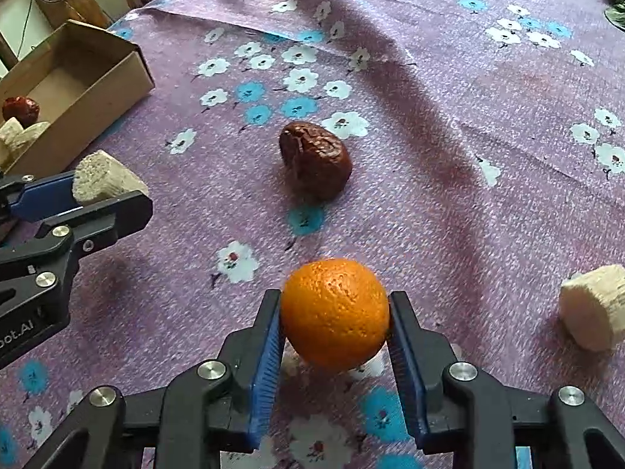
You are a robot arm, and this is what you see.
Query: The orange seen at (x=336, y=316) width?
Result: 3.2 centimeters
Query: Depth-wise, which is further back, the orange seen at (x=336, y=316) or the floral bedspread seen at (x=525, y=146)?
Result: the floral bedspread
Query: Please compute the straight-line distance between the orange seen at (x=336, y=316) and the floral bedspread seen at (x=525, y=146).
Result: 14.6 centimeters
